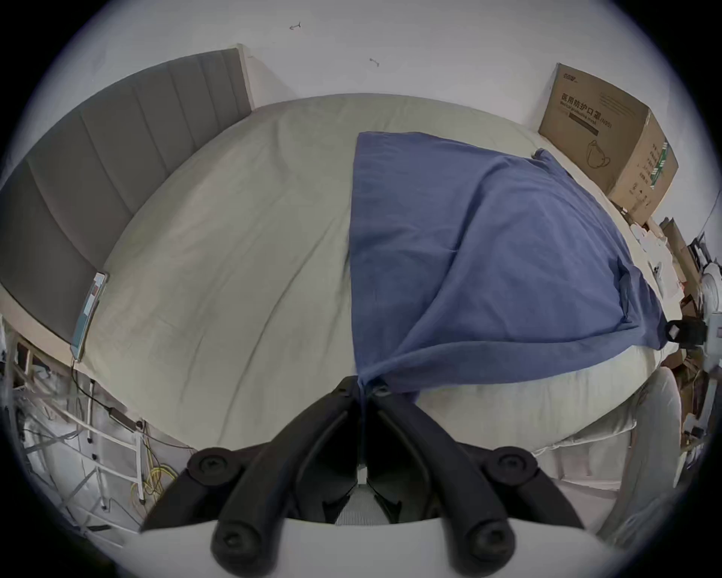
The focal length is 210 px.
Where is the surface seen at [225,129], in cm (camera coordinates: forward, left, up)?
(52.3, 48.8, 57.9)

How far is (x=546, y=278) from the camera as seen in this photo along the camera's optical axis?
182mm

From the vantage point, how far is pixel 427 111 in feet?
1.673

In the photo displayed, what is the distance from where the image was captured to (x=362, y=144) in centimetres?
32.5

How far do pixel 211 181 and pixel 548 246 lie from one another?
53.9cm

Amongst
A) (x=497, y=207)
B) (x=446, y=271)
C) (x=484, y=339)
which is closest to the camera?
(x=484, y=339)

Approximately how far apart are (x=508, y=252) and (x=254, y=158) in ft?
1.431

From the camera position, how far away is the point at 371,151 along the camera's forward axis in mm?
307

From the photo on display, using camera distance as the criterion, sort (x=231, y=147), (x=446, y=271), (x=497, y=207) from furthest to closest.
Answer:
(x=231, y=147) > (x=497, y=207) > (x=446, y=271)

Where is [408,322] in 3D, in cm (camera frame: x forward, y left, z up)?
(16.3, -3.7, -2.5)

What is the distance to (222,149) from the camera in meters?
0.382

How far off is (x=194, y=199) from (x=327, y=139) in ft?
0.881

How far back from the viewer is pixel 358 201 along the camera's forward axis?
23.3cm

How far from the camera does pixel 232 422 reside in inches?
4.60

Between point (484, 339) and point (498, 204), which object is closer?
point (484, 339)

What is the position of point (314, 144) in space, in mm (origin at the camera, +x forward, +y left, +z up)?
(333, 87, 269)

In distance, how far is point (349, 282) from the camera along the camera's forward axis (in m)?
0.178

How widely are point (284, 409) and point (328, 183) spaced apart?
0.841 feet

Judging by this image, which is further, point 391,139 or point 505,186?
point 391,139

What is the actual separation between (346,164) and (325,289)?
0.709ft

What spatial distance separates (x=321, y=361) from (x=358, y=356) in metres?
0.026

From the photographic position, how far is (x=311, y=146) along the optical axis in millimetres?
330

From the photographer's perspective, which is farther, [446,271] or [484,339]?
[446,271]
